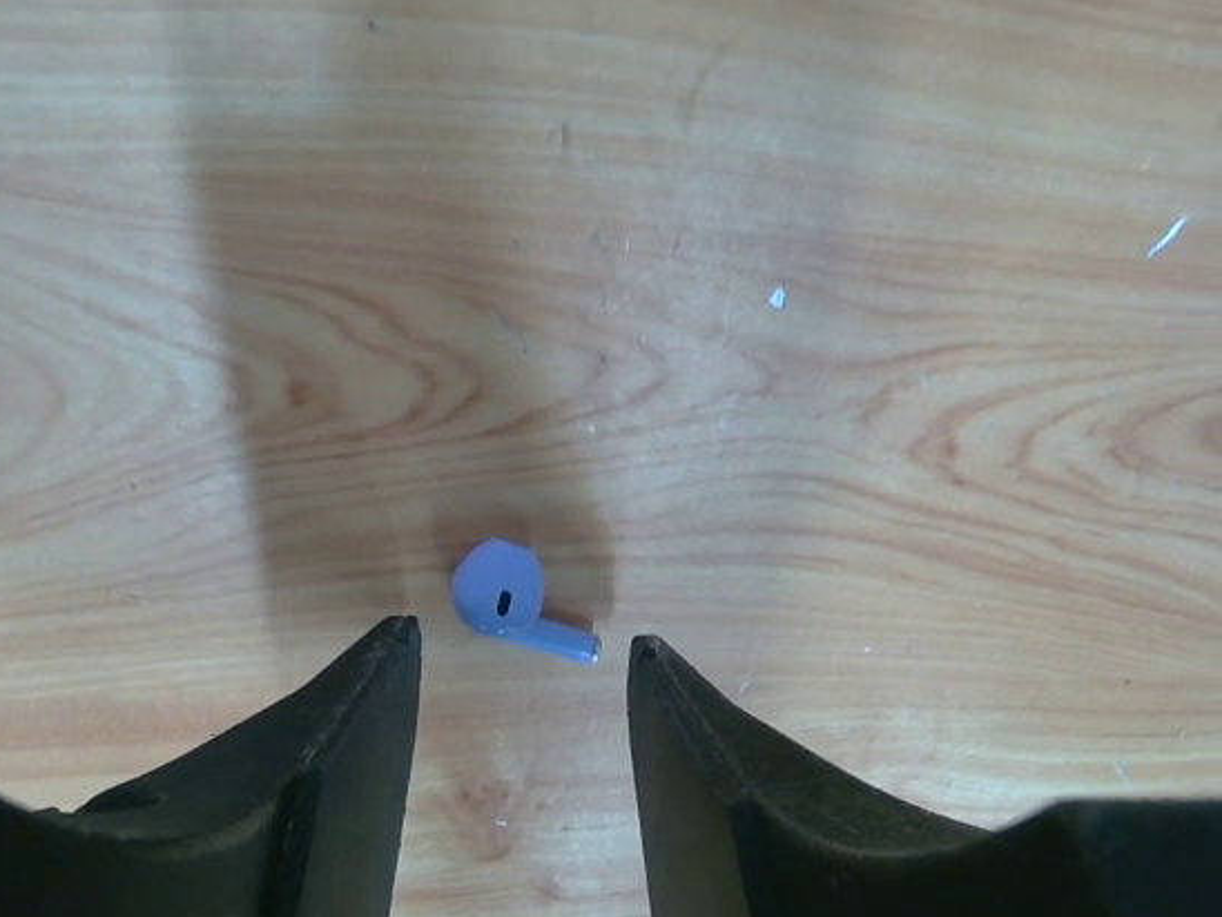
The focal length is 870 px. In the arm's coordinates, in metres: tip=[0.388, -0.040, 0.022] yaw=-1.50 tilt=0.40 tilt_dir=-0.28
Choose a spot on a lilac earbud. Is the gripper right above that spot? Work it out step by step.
Lilac earbud: at (500, 574)
Going straight down, the gripper lands at: (516, 639)
Gap right in the image ≈ -0.003 m
Gap up in the image ≈ 0.013 m
Image right, in the arm's axes = (cos(yaw), sin(yaw)) = (cos(-1.50), sin(-1.50)) = (0.071, -0.997)
Image up, in the arm's axes = (-sin(yaw), cos(yaw)) = (0.997, 0.071)
Move = gap right * image right + gap up * image up = -0.003 * (0.071, -0.997) + 0.013 * (0.997, 0.071) = (0.013, 0.004) m
Goal = tip + move = (0.388, -0.040) + (0.013, 0.004) = (0.401, -0.036) m
Distance to move = sqrt(0.013^2 + 0.004^2) = 0.014 m
Lined up (within 0.02 m)? 0.014 < 0.02, so yes
